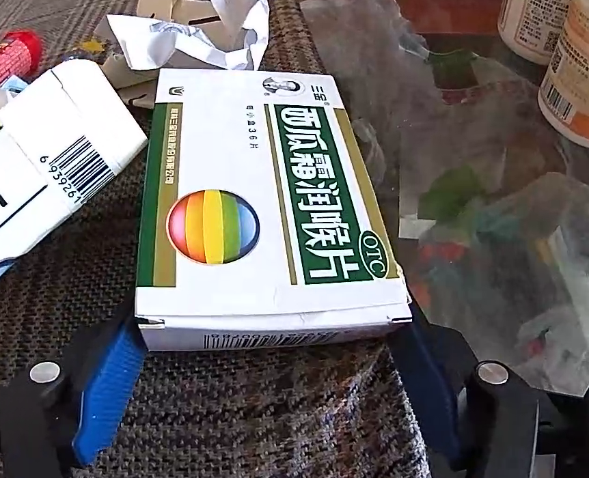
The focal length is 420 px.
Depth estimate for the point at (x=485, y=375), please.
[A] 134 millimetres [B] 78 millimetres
[B]

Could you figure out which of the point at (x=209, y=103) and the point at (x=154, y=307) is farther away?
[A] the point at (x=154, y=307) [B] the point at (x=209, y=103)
[B]

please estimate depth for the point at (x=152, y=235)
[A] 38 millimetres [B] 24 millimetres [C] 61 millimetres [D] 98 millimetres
[D]

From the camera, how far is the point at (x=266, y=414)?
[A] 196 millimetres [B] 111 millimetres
[B]

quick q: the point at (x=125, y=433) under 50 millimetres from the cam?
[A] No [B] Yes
[A]

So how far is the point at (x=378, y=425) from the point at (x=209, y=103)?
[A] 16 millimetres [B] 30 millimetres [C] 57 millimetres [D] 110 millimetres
[D]

